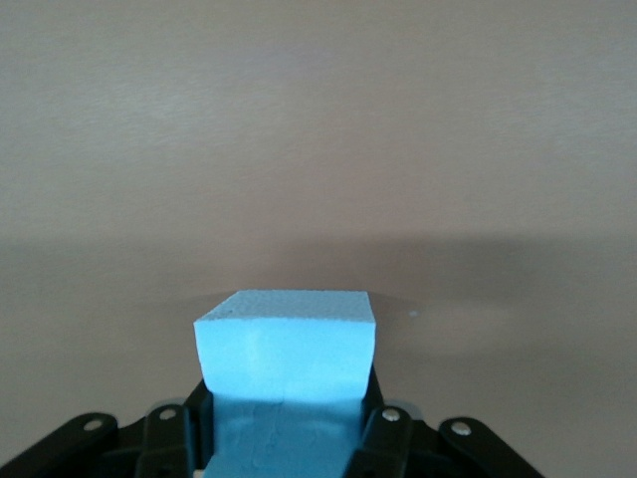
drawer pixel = not visible
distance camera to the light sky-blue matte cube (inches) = 4.8
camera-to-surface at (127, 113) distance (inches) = 6.8
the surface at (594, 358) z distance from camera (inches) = 7.2
